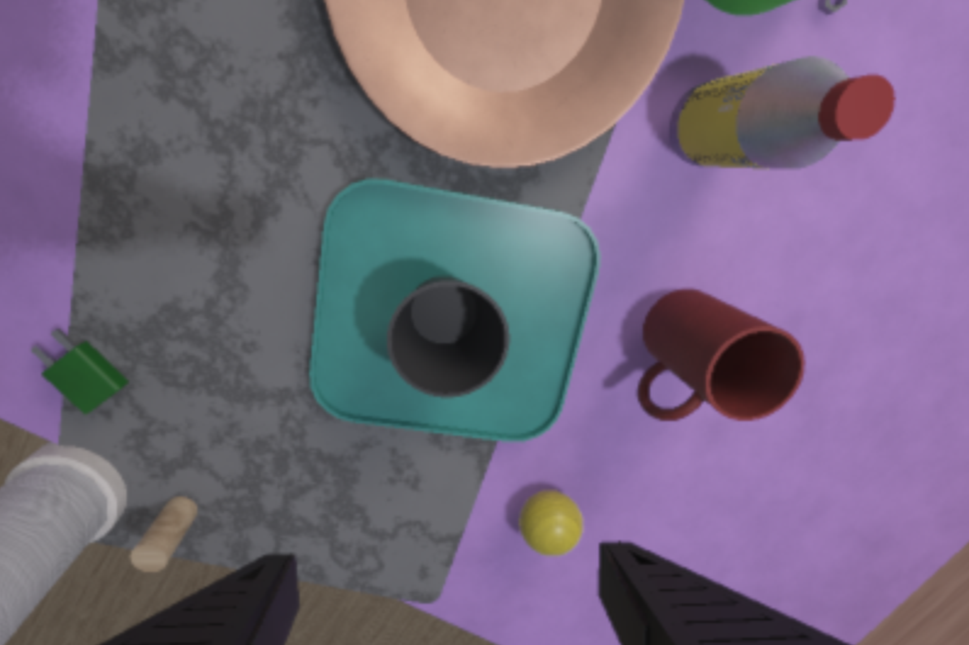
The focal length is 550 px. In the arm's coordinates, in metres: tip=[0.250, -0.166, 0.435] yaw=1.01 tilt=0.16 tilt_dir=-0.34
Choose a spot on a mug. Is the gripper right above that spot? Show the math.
Mug: at (738, 373)
Spot straight below the gripper: (425, 258)
Offset right in the image: about 0.241 m
Offset up in the image: about -0.089 m
Image right, in the arm's axes = (cos(yaw), sin(yaw)) = (cos(1.01), sin(1.01)) = (0.532, 0.847)
Image up, in the arm's axes = (-sin(yaw), cos(yaw)) = (-0.847, 0.532)
Move = offset right * image right + offset up * image up = 0.241 * (0.532, 0.847) + (-0.089) * (-0.847, 0.532) = (0.204, 0.157) m
Target = tip + move = (0.250, -0.166) + (0.204, 0.157) = (0.454, -0.009) m
Distance to move = sqrt(0.204^2 + 0.157^2) = 0.257 m
Lined up (within 0.02 m)? 0.257 >= 0.02, so no
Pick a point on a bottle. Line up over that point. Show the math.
Bottle: at (777, 115)
Spot straight below the gripper: (425, 258)
Offset right in the image: about 0.196 m
Offset up in the image: about 0.094 m
Image right, in the arm's axes = (cos(yaw), sin(yaw)) = (cos(1.01), sin(1.01)) = (0.532, 0.847)
Image up, in the arm's axes = (-sin(yaw), cos(yaw)) = (-0.847, 0.532)
Move = offset right * image right + offset up * image up = 0.196 * (0.532, 0.847) + 0.094 * (-0.847, 0.532) = (0.025, 0.216) m
Target = tip + move = (0.250, -0.166) + (0.025, 0.216) = (0.275, 0.050) m
Distance to move = sqrt(0.025^2 + 0.216^2) = 0.217 m
Lined up already (within 0.02 m)? 0.217 >= 0.02, so no
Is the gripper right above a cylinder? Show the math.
Cylinder: at (164, 534)
Spot straight below the gripper: (425, 258)
Offset right in the image: about -0.222 m
Offset up in the image: about -0.210 m
Image right, in the arm's axes = (cos(yaw), sin(yaw)) = (cos(1.01), sin(1.01)) = (0.532, 0.847)
Image up, in the arm's axes = (-sin(yaw), cos(yaw)) = (-0.847, 0.532)
Move = offset right * image right + offset up * image up = -0.222 * (0.532, 0.847) + (-0.210) * (-0.847, 0.532) = (0.060, -0.300) m
Target = tip + move = (0.250, -0.166) + (0.060, -0.300) = (0.310, -0.466) m
Distance to move = sqrt(0.060^2 + (-0.300)^2) = 0.306 m
Lined up (within 0.02 m)? 0.306 >= 0.02, so no
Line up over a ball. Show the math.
Ball: at (551, 524)
Spot straight below the gripper: (425, 258)
Offset right in the image: about 0.098 m
Offset up in the image: about -0.224 m
Image right, in the arm's axes = (cos(yaw), sin(yaw)) = (cos(1.01), sin(1.01)) = (0.532, 0.847)
Image up, in the arm's axes = (-sin(yaw), cos(yaw)) = (-0.847, 0.532)
Move = offset right * image right + offset up * image up = 0.098 * (0.532, 0.847) + (-0.224) * (-0.847, 0.532) = (0.242, -0.036) m
Target = tip + move = (0.250, -0.166) + (0.242, -0.036) = (0.492, -0.202) m
Distance to move = sqrt(0.242^2 + (-0.036)^2) = 0.245 m
Lined up already (within 0.02 m)? 0.245 >= 0.02, so no
